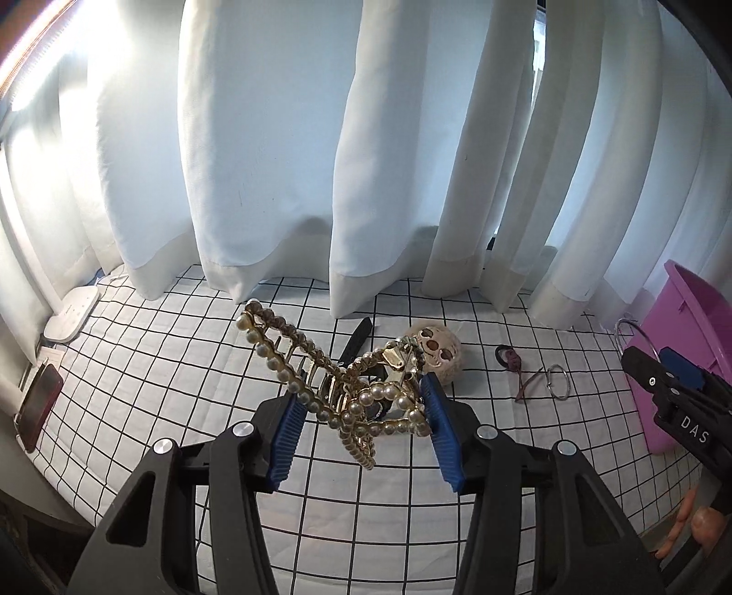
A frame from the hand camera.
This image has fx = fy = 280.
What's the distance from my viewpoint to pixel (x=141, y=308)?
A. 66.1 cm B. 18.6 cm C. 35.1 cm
C. 35.1 cm

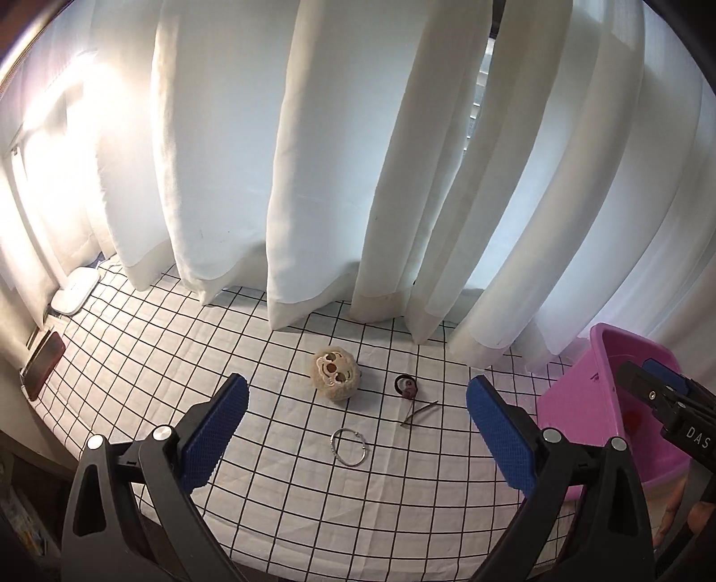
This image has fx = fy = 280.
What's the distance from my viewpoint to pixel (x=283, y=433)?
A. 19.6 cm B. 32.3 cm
B. 32.3 cm

